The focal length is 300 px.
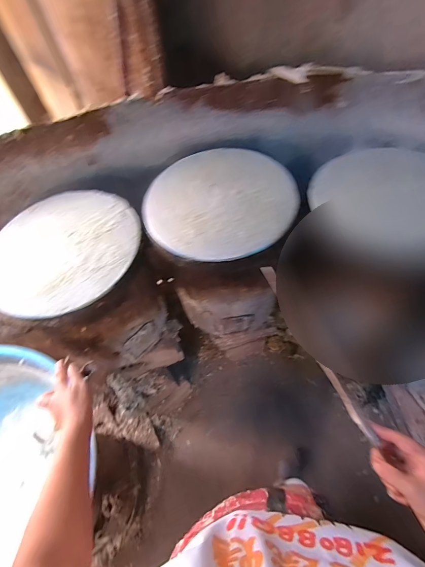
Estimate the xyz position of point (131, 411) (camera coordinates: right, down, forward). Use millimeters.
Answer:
(-289, 457, 1064)

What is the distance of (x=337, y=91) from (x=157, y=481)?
150.9 centimetres

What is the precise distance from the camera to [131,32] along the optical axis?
826 millimetres

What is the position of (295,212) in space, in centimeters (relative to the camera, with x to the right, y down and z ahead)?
(19.8, -17.0, 71.3)

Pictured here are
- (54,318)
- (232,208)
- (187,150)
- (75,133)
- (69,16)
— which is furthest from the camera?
(69,16)

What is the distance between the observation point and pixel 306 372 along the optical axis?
1.33 meters

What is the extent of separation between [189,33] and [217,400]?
1510 mm

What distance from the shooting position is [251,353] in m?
1.41

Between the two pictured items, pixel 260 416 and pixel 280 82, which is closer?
pixel 280 82

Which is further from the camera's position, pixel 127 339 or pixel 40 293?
pixel 127 339

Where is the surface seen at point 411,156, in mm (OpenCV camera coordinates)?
(506, -323, 760)

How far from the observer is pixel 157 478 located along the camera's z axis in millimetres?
1221

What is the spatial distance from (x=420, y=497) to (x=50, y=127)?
1.05 m

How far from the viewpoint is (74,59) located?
1.23 meters

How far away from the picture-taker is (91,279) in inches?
26.00

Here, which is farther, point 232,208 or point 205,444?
point 205,444

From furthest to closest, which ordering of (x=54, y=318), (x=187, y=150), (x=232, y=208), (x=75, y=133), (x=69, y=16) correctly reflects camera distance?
(x=69, y=16)
(x=187, y=150)
(x=75, y=133)
(x=232, y=208)
(x=54, y=318)

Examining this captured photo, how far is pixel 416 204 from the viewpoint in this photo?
2.486ft

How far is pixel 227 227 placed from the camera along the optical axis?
2.305 ft

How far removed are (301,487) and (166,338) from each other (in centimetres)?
55.6

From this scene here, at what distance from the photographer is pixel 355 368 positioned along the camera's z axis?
1243 mm

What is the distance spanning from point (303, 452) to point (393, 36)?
1528 millimetres

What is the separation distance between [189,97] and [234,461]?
1.32 meters
